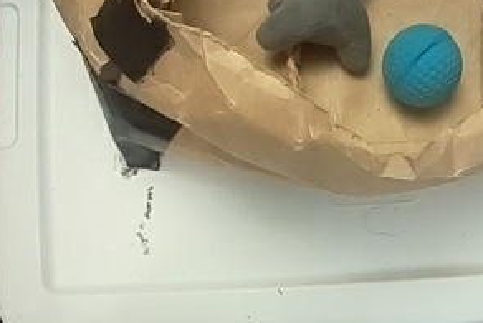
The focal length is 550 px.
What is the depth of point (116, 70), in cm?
18.6
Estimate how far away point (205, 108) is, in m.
0.178
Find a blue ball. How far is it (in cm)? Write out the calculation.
Pixel: (420, 65)
Endpoints: (422, 25), (422, 110)
Apparent size = 110 - 25 = 85 px
Physical size ~ 4.1 cm
Distance from the camera = focal length * physical size / apparent size = 550 * 4.1 / 85 = 26.5 cm
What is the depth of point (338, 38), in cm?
27.1
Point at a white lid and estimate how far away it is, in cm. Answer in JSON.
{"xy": [358, 250], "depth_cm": 28.7}
